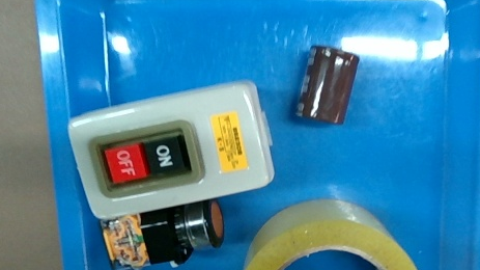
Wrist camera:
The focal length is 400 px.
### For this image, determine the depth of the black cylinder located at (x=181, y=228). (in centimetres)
I'd say 23.6 centimetres.

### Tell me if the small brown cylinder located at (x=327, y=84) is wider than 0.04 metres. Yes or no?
no

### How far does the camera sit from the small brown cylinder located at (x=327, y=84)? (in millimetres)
It's roughly 233 millimetres from the lens.

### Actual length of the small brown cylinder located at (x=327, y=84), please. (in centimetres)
Somewhere around 4.2 centimetres.

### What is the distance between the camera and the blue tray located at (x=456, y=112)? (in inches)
10.0 inches from the camera.

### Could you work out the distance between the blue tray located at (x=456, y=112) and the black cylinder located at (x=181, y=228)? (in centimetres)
Estimated: 18.4 centimetres.

